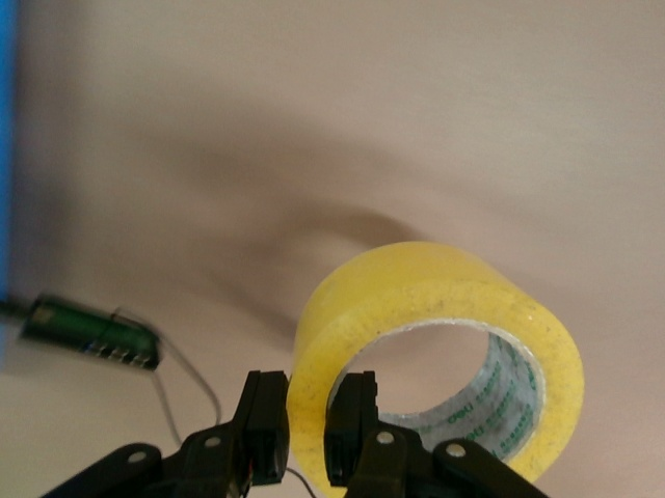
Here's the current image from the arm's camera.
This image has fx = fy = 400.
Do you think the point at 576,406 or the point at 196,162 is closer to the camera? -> The point at 576,406 is nearer.
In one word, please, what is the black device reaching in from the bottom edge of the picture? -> Gripper
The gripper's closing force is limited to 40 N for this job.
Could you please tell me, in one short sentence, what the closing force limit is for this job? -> The closing force limit is 40 N.
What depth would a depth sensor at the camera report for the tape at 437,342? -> It's about 11.3 inches away.
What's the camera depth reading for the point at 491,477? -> It's roughly 3.7 inches from the lens.
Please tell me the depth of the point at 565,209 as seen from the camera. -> About 9.9 inches from the camera.
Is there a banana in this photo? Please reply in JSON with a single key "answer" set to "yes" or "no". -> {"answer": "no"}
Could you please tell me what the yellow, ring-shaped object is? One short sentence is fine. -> It is a roll of tape.
